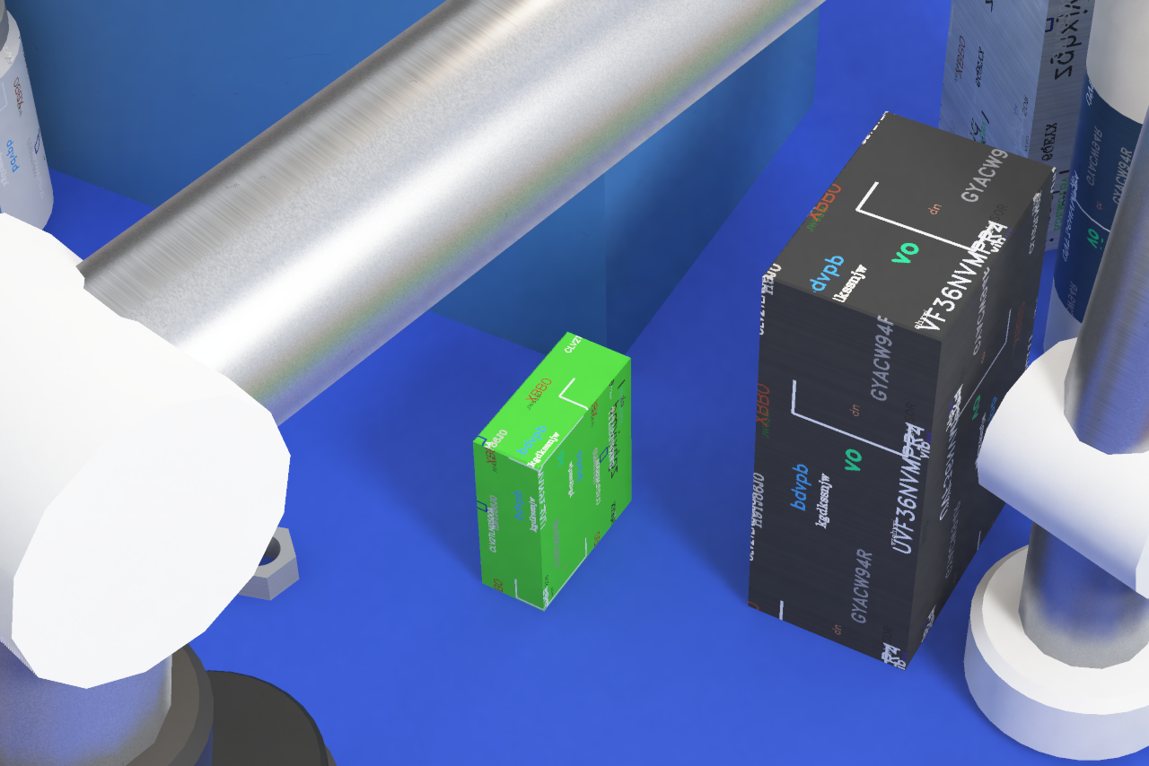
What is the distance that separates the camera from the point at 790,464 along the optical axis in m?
0.952

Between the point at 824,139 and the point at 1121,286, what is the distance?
0.373m

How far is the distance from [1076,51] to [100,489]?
27.20 inches

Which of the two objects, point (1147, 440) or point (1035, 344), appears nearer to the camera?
point (1147, 440)

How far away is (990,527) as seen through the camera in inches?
41.08

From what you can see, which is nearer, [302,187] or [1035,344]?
[302,187]

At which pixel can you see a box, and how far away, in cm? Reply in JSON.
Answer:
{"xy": [554, 470], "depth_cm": 97.6}

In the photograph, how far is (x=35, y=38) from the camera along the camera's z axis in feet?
3.768

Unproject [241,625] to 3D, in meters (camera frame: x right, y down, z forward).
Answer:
(-0.127, 0.092, 1.018)

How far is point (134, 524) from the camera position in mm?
477

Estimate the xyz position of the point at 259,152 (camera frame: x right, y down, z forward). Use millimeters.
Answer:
(-61, -45, 516)

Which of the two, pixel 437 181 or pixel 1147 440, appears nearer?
pixel 437 181

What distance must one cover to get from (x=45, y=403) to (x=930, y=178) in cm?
51.4

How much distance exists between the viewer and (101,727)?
524mm

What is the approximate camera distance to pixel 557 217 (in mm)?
1056

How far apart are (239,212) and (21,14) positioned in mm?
673

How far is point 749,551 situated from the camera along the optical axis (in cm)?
103.9

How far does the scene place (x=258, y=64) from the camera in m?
1.086
